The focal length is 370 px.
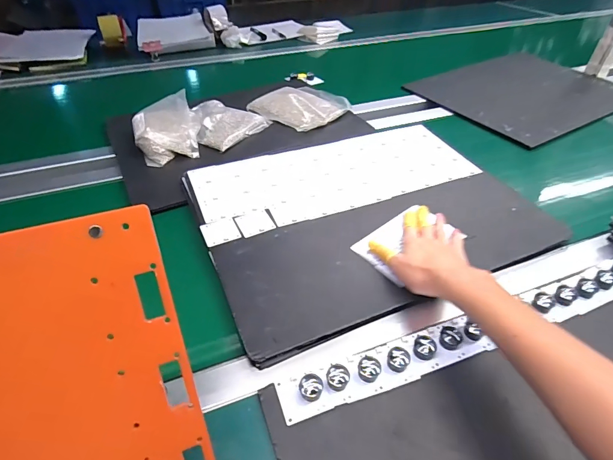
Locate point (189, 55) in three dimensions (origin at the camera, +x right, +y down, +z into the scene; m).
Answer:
(-0.358, -0.533, 1.116)

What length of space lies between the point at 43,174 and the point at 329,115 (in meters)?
0.552

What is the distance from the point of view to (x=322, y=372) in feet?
1.234

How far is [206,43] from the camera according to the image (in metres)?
1.107

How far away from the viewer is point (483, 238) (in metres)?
0.549

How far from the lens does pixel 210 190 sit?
576 mm

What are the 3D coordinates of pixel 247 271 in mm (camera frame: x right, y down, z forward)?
(-75, 53, 464)

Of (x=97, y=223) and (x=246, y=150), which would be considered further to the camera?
(x=246, y=150)

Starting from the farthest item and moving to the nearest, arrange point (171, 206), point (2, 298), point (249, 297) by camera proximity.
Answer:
point (171, 206) > point (249, 297) > point (2, 298)

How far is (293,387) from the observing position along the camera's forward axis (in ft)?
1.208

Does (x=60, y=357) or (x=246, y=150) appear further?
(x=246, y=150)

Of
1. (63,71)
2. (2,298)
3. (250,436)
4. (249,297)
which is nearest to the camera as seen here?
(2,298)

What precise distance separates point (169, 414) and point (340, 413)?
175 mm

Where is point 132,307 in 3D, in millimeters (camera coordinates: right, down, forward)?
(-110, 49, 228)

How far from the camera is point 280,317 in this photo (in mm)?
420

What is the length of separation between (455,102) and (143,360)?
2.837 ft

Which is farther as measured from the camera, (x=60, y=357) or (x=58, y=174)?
(x=58, y=174)

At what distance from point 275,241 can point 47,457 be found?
33.3 cm

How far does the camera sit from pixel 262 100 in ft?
2.653

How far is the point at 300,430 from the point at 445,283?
0.670 ft

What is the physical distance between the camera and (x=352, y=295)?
0.454 m

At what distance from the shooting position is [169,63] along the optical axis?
1.098 meters

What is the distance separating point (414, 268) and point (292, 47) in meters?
1.021
